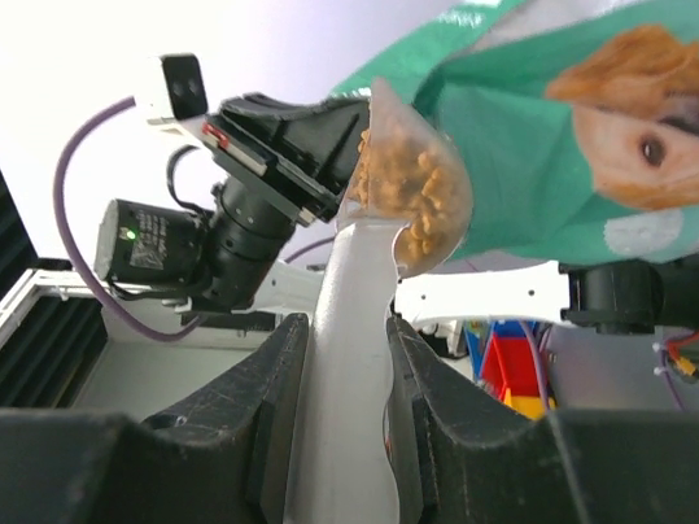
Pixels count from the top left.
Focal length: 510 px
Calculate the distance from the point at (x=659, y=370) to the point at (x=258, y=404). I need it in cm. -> 63.6 cm.
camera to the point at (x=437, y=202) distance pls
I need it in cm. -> 16.6 cm.
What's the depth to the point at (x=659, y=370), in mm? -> 584 mm.
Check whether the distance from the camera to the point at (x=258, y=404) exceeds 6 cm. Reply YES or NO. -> YES.
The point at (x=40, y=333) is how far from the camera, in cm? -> 247.4 cm.
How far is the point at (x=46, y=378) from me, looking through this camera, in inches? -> 96.9 in.
